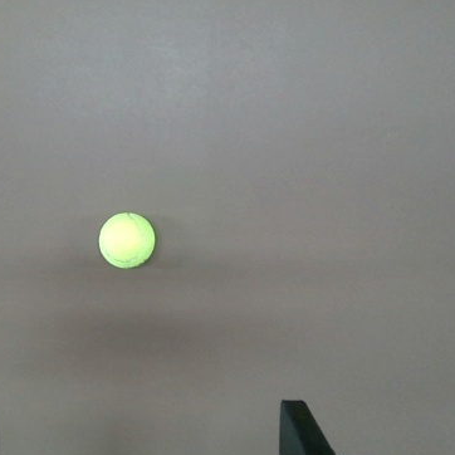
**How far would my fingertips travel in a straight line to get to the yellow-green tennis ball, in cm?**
The separation between the fingertips and the yellow-green tennis ball measures 40.2 centimetres.

